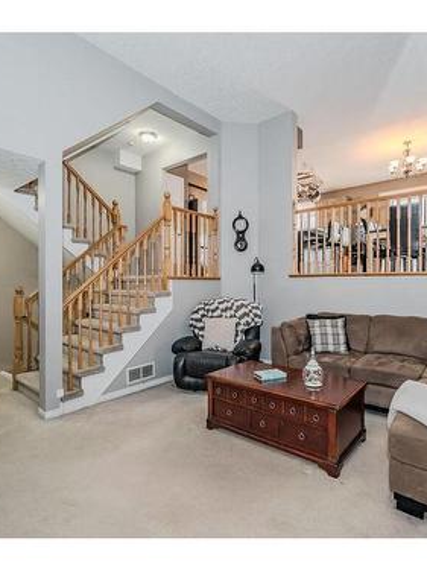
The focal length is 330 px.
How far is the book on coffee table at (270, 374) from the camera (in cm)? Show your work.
Edges: (253, 376), (286, 374)
True size ~ 26.0 cm
Apparent size = sqrt((286 - 253)**2 + (376 - 374)**2) = 33 px
Distance = focal length * true size / apparent size = 330 * 26.0 / 33 = 260.0 cm
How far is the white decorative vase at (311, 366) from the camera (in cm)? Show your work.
Edges: (312, 348), (312, 390)
True size ~ 31.3 cm
Apparent size = 390 - 348 = 42 px
Distance = focal length * true size / apparent size = 330 * 31.3 / 42 = 245.9 cm
